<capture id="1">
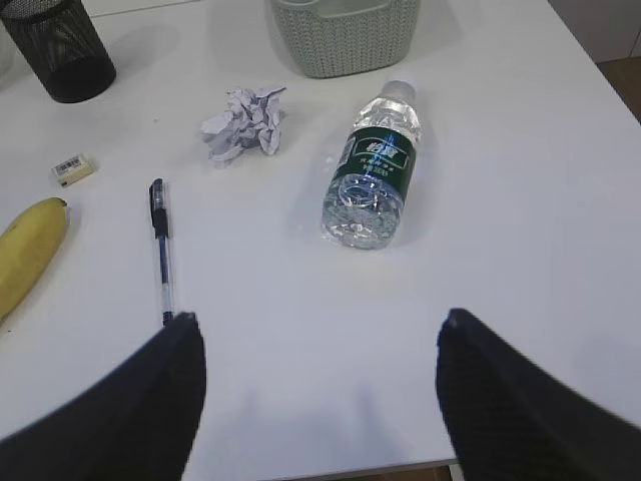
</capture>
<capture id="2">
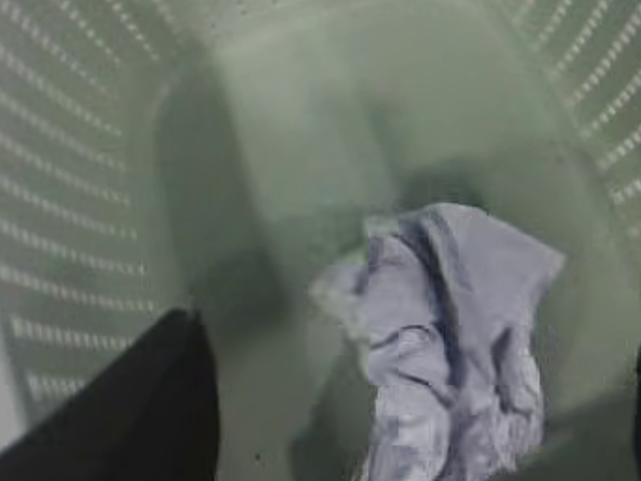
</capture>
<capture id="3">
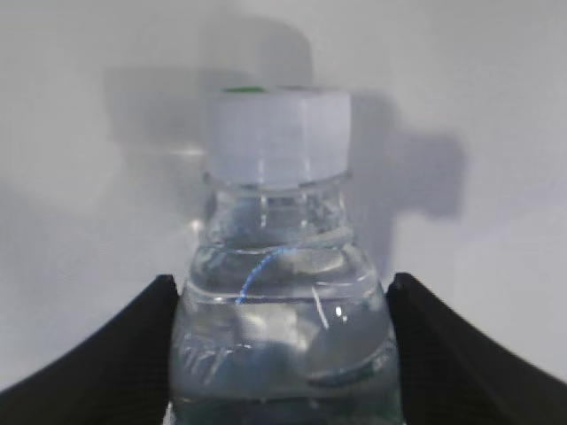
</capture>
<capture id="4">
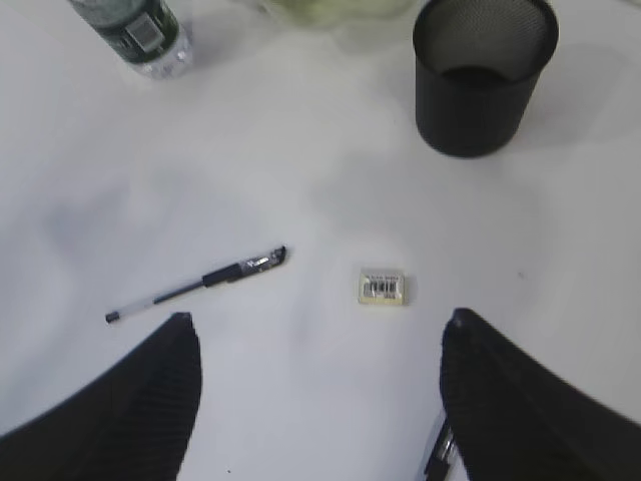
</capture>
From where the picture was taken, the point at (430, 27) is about 32.6 centimeters away.
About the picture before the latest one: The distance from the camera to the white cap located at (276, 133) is 11.4 centimeters.
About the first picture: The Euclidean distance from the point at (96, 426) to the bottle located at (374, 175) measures 30.8 centimeters.
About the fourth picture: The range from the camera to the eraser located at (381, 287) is 35.3 centimeters.
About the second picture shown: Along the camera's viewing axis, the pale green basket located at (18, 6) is 22.2 centimeters out.
